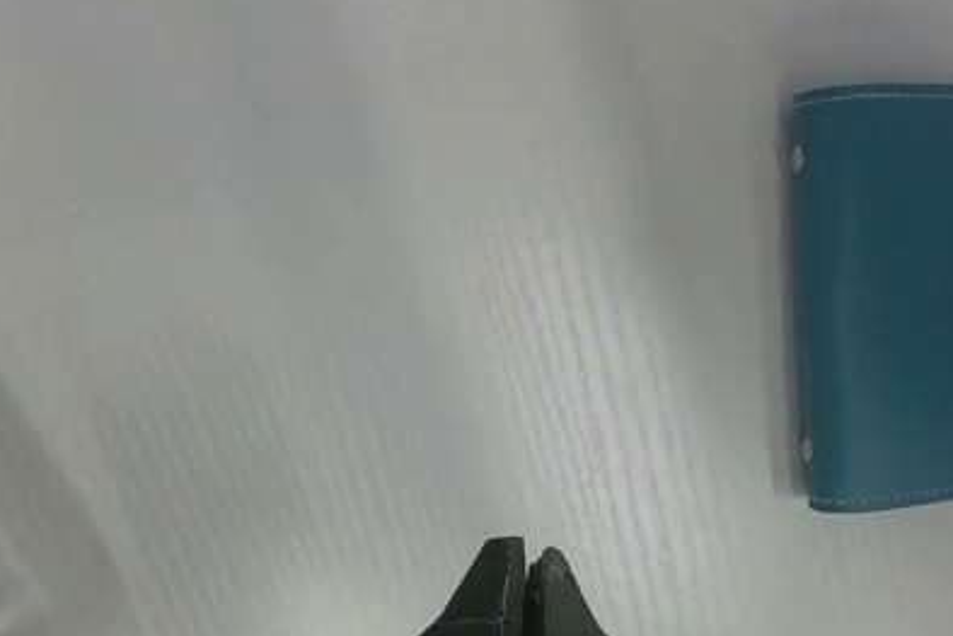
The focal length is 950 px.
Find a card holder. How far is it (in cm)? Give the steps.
Position in the image: (925, 184)
Edges: (922, 86), (936, 502)
Span in the image = sqrt((936 - 922)^2 + (502 - 86)^2) = 416 px
Physical span: about 10.3 cm
Depth = focal length * physical span / span in the image = 950 * 10.3 / 416 = 23.5 cm
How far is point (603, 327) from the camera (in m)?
0.230
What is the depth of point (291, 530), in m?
0.216
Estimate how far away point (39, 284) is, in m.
0.194
